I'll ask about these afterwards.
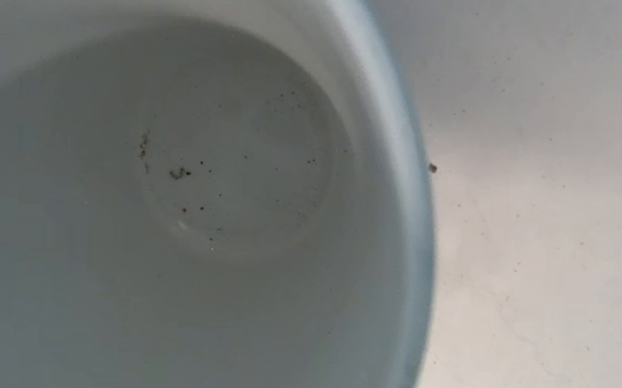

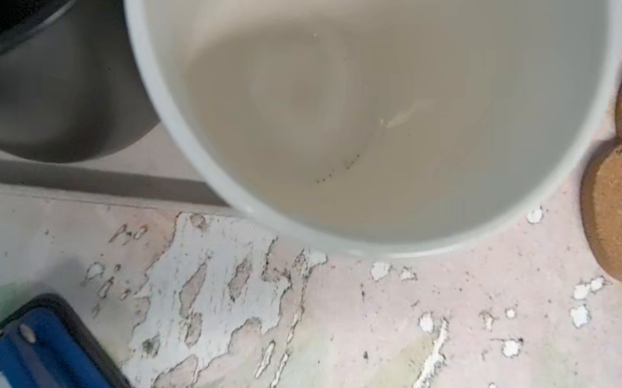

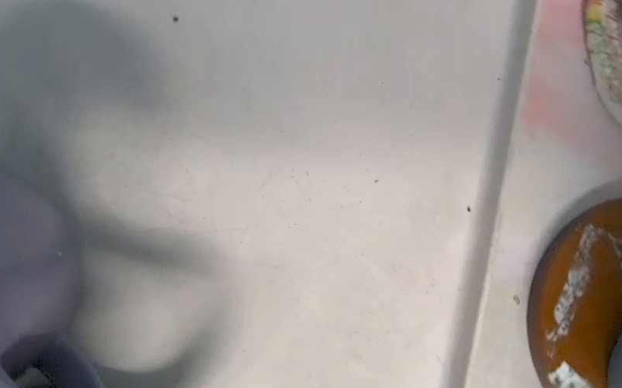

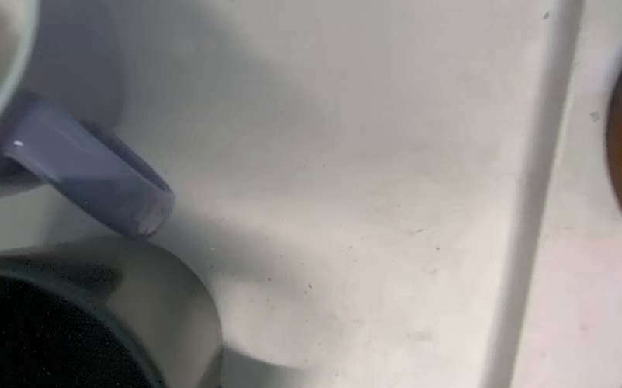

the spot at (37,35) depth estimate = 11.4 centimeters
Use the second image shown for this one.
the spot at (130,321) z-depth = 17.6 centimeters
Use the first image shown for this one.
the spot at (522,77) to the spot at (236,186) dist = 8.7 centimeters
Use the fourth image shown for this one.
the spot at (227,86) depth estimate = 20.0 centimeters
